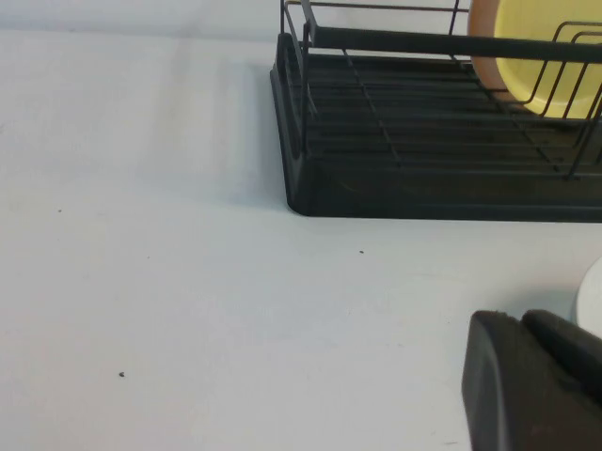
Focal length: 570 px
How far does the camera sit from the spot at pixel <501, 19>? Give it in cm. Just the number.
46.0

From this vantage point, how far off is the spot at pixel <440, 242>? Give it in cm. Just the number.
38.2

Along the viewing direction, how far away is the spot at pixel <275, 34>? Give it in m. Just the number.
0.655

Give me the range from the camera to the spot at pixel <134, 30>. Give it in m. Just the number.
0.636

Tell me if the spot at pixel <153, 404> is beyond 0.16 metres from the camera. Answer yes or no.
yes

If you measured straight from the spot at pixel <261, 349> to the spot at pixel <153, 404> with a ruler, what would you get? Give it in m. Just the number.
0.060

